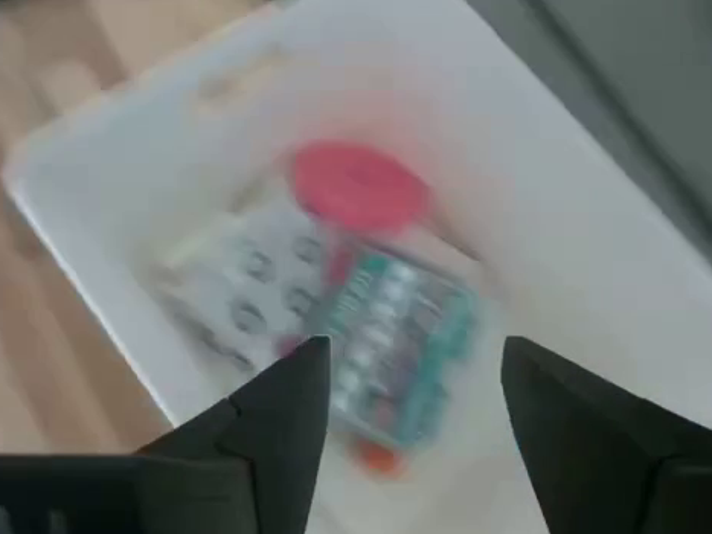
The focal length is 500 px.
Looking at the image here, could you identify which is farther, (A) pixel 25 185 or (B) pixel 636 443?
(A) pixel 25 185

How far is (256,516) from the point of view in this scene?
0.060 metres

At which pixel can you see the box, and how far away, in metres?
(400, 334), 0.433 metres

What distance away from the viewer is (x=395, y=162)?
482mm

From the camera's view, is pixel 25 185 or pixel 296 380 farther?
pixel 25 185

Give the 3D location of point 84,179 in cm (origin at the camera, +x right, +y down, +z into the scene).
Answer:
(-16.4, -5.3, 30.3)

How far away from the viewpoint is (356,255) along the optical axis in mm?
478

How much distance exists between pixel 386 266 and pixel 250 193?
142 millimetres

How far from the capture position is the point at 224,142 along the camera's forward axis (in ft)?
1.218

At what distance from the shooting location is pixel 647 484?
58mm

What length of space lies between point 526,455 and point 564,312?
0.367m

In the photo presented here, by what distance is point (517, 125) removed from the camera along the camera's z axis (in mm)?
355

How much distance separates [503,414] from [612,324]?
146 mm

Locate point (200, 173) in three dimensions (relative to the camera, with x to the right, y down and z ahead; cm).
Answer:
(-11.9, -7.2, 38.3)

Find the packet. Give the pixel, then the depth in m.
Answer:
(244, 283), 0.475 m

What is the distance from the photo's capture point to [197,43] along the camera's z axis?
569 mm

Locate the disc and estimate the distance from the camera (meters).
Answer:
(357,183), 0.461 meters

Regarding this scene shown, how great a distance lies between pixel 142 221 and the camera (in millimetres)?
383

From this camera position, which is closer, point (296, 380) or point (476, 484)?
point (296, 380)

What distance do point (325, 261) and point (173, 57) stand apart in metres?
0.294
